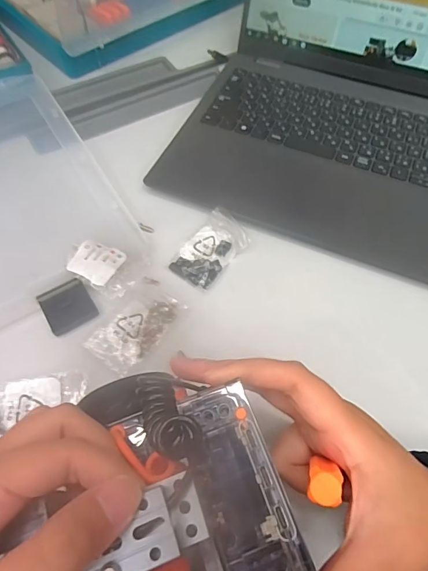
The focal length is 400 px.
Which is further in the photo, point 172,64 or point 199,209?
point 172,64

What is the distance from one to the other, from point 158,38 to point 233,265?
1.122 ft

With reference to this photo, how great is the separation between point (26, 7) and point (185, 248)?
412mm

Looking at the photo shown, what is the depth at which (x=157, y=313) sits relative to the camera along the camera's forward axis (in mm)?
319

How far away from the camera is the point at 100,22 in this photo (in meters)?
0.477

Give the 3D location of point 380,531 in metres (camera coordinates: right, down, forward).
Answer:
(0.072, 0.106, 0.170)

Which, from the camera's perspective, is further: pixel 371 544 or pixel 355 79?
pixel 355 79

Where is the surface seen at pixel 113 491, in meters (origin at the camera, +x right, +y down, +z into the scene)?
(-0.036, 0.073, 0.140)

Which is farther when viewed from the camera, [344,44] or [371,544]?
[344,44]

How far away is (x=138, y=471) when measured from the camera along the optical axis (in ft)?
0.545

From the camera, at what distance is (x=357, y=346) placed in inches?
11.85

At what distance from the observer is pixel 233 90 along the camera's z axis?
44.3 cm

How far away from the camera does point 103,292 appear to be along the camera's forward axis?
1.046ft

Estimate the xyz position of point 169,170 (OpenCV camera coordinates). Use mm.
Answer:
(-44, -113, 388)

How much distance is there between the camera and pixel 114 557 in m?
0.136

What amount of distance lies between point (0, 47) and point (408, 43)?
450 mm

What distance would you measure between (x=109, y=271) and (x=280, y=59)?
33.7 centimetres

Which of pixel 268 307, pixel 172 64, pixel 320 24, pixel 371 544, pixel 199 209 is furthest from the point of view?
pixel 172 64

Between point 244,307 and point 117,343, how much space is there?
105mm

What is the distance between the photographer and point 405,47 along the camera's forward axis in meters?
0.422

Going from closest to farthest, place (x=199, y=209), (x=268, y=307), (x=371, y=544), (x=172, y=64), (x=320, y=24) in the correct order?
(x=371, y=544) < (x=268, y=307) < (x=199, y=209) < (x=320, y=24) < (x=172, y=64)

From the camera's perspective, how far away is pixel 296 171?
1.269 feet

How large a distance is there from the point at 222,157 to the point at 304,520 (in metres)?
0.319
